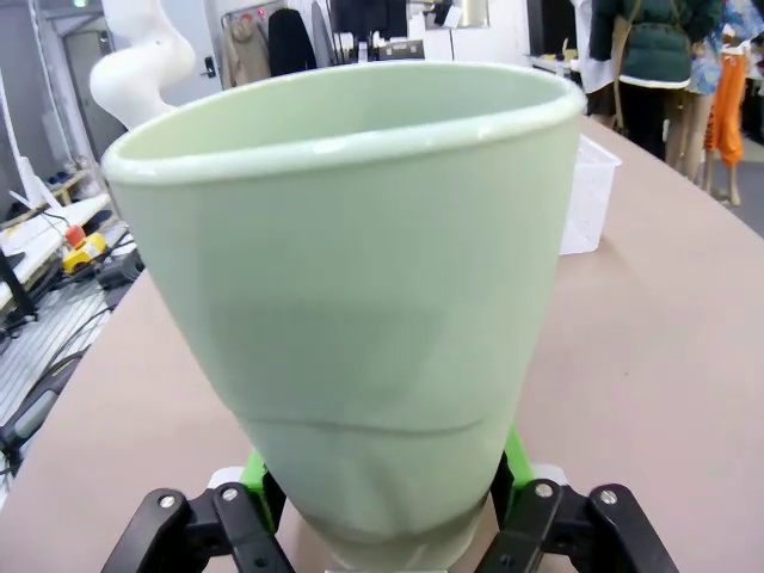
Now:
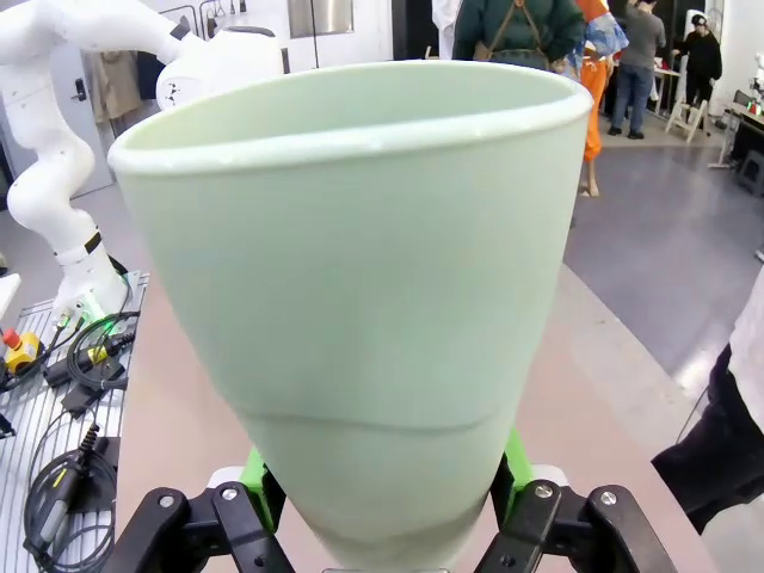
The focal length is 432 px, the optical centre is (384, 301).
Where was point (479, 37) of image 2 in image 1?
[617, 10]
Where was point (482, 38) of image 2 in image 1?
[621, 11]
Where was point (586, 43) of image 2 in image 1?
[724, 27]
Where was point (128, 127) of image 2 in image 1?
hidden
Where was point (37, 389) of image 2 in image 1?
[89, 292]
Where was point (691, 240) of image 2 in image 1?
out of view
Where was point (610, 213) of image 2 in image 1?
[752, 224]
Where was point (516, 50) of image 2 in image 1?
[656, 24]
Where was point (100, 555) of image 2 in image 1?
hidden
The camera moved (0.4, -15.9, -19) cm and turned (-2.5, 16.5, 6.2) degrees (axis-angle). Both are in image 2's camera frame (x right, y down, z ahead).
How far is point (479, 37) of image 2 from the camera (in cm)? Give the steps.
In image 1: (617, 10)
Lens distortion: too large to triangulate
Depth ≈ 158.3 cm
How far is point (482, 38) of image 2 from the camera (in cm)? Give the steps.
In image 1: (621, 11)
Lens distortion: too large to triangulate
Depth ≈ 158.4 cm
